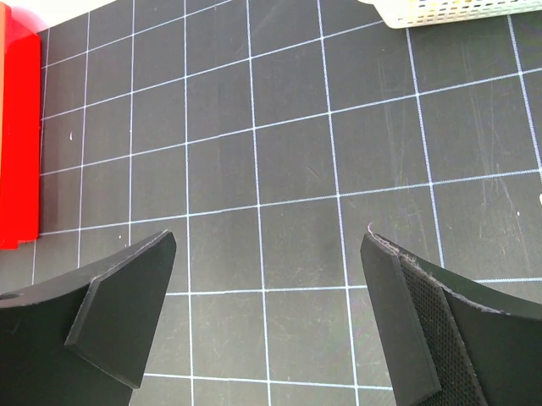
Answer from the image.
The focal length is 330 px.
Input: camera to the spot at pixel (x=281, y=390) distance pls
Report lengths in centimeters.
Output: About 39.3 cm from the camera.
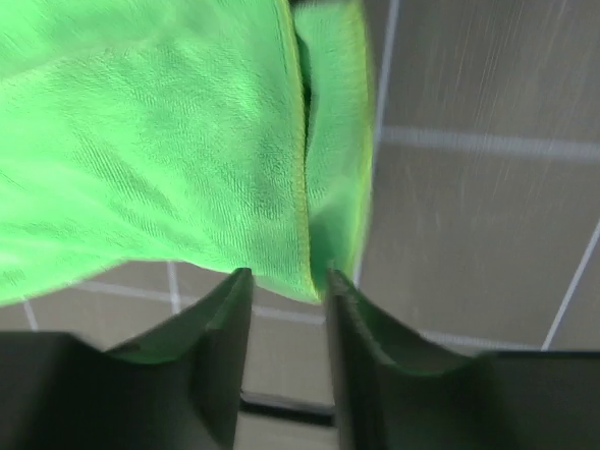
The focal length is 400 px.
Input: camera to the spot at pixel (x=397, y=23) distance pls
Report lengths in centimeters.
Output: About 15.5 cm from the camera.
